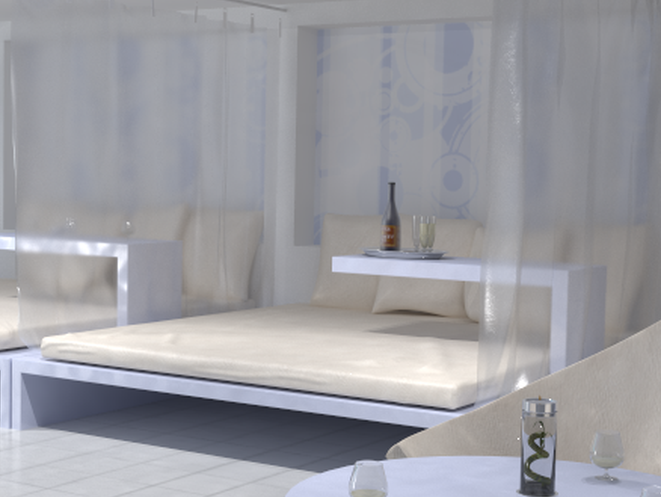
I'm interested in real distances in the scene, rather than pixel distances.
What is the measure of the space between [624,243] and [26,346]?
265 cm

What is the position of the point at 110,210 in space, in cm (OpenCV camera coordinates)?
(-101, -17, 614)

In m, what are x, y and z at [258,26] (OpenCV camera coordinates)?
(-0.39, -1.21, 7.32)

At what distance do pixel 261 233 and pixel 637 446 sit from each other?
3966mm

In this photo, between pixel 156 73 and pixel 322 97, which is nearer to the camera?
pixel 156 73

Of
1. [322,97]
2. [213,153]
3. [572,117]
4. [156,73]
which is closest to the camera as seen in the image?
[572,117]

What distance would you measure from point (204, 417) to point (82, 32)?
180 cm

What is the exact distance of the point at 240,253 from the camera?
23.0ft

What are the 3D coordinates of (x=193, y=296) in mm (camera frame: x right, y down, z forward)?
(-686, 242, 6703)

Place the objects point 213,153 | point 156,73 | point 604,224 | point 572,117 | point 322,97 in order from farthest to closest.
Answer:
point 322,97 → point 213,153 → point 156,73 → point 604,224 → point 572,117

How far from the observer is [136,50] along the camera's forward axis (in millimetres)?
6181

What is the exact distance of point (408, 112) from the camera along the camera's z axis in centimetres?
708

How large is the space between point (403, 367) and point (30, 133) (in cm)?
193

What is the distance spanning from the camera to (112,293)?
20.1 feet

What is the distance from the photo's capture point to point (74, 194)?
5880 millimetres

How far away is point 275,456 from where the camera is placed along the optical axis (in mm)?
5199

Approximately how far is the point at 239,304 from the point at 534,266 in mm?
2566

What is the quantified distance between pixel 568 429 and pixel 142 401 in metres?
3.18

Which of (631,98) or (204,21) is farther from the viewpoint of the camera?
(204,21)

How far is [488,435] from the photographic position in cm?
347

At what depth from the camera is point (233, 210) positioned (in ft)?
22.8

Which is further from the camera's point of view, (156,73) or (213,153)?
(213,153)

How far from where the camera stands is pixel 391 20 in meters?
6.88
